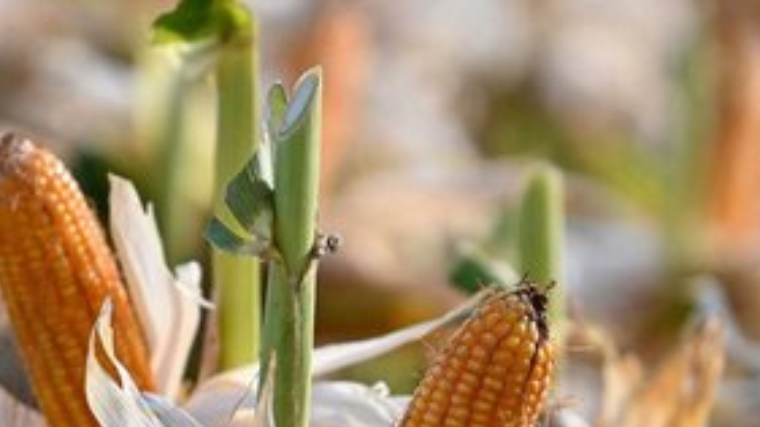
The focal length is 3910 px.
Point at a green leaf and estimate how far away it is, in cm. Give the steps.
Position in the image: (252, 198)
Opposite edges: (250, 158), (255, 236)
Span in the image = sqrt((255 - 250)^2 + (236 - 158)^2) = 78 px
Real span: about 2.8 cm
Distance = focal length * real span / span in the image = 3910 * 2.8 / 78 = 140.4 cm
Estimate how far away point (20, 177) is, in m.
1.588
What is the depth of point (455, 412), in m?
1.425
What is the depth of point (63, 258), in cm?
160.3
